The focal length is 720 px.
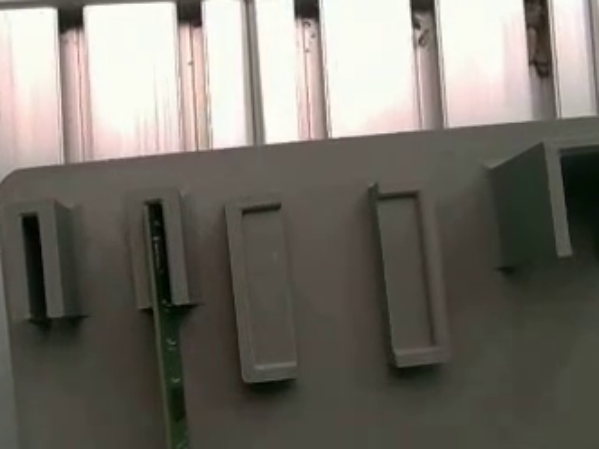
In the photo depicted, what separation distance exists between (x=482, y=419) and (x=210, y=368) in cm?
9.0

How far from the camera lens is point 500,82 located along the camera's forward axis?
9.99 inches

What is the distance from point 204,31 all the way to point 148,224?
3.04 inches

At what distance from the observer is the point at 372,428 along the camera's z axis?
227mm

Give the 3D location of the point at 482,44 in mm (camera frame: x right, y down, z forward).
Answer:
(62, -61, 255)

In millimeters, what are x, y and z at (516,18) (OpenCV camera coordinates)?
(74, -70, 257)

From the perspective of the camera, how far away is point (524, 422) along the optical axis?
0.232 metres

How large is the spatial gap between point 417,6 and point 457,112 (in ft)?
0.133

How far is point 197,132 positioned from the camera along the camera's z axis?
245mm

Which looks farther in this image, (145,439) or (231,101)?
(231,101)

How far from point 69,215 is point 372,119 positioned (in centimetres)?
10.5

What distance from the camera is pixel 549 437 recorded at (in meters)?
0.232

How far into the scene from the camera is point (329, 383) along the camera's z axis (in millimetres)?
227

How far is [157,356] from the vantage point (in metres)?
0.208

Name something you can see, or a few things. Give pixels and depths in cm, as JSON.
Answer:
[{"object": "tray", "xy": [471, 444], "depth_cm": 22.9}]

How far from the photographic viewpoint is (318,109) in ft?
0.815

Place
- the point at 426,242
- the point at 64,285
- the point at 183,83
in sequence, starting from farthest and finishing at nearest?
the point at 183,83
the point at 426,242
the point at 64,285

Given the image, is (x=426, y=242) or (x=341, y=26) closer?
(x=426, y=242)
